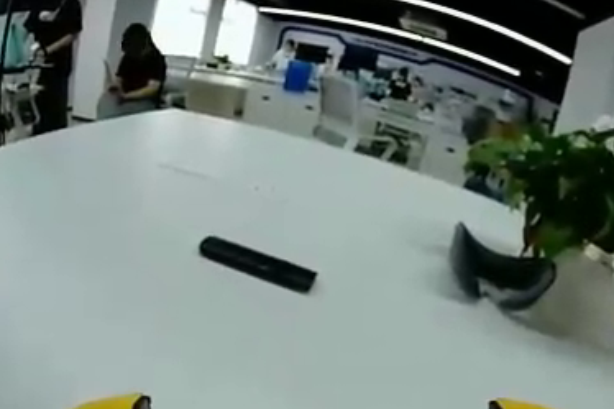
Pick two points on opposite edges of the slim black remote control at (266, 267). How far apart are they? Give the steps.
Actual size ≈ 14.9 cm
Opposite edges: (199, 244), (313, 283)
Size in the image = √((313 - 199)² + (283 - 244)²) = 120 px
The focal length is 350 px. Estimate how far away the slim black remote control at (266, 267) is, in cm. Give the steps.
Depth = focal length · actual size / size in the image = 350 · 14.9 / 120 = 43.5 cm
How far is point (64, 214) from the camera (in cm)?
40.7
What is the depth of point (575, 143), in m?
0.409
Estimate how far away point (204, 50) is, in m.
4.892
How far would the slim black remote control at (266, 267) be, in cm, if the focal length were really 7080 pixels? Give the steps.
Depth = focal length · actual size / size in the image = 7080 · 14.9 / 120 = 879.1 cm
